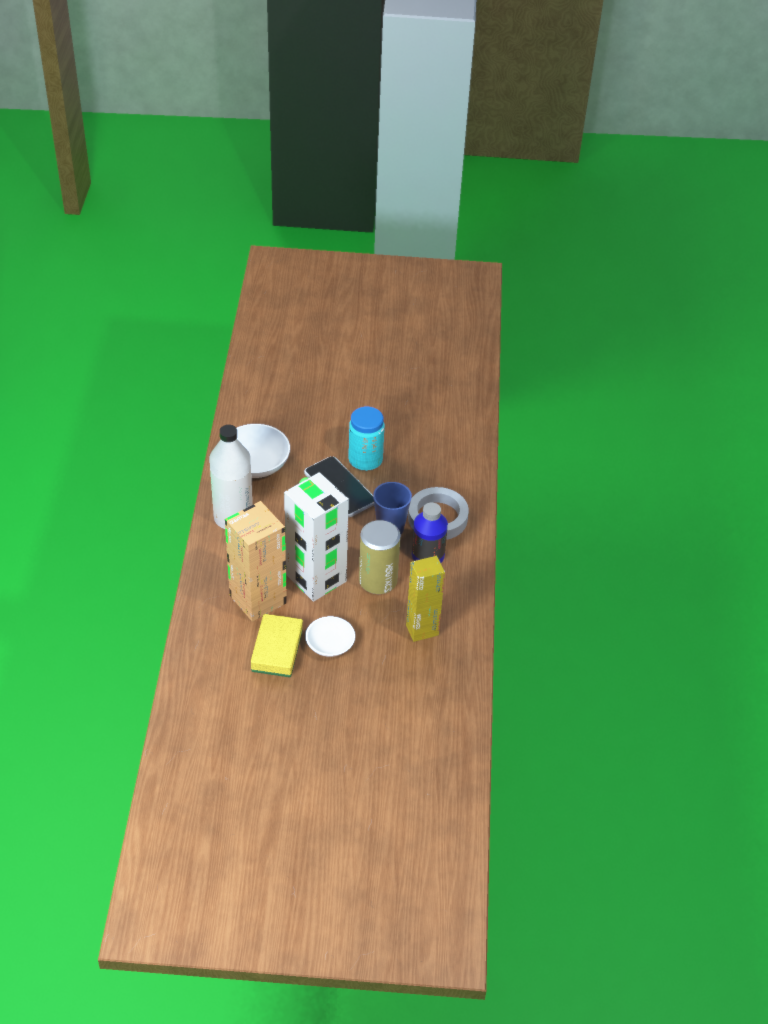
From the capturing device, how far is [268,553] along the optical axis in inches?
92.35

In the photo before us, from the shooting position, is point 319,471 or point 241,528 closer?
point 241,528

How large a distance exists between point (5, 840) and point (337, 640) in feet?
3.65

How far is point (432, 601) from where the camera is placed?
236.0cm

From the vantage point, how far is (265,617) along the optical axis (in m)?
2.41

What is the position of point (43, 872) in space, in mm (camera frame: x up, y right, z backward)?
(-752, -711, -3058)

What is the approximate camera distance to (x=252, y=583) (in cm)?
237.0

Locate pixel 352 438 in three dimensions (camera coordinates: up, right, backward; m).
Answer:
(0.132, -0.057, -2.639)

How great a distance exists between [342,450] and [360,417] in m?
0.12

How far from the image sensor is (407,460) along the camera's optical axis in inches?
106.72

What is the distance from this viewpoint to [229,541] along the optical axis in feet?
7.75

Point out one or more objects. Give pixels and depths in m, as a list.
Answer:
- bottle (230,476): 2.478 m
- can (379,557): 2.415 m

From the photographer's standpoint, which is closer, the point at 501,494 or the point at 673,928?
the point at 673,928

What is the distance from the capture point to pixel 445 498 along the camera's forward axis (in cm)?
262.9

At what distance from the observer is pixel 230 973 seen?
2031mm

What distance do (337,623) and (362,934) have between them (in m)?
0.55

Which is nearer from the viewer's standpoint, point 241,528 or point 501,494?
point 241,528

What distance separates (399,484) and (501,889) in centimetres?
100.9
